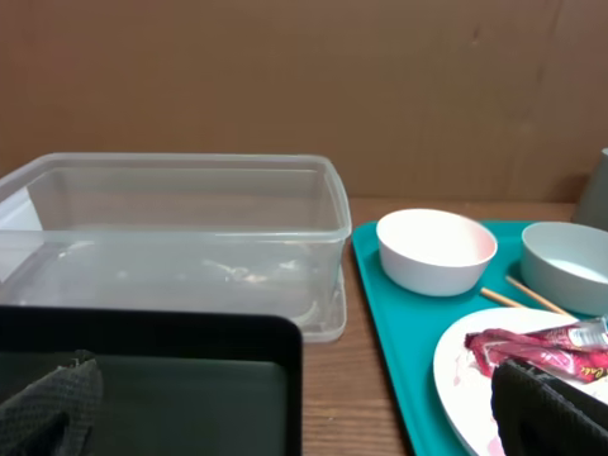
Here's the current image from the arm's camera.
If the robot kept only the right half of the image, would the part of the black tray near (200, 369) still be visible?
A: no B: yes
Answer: A: no
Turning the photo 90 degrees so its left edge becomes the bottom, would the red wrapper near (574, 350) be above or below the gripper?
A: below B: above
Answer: B: above
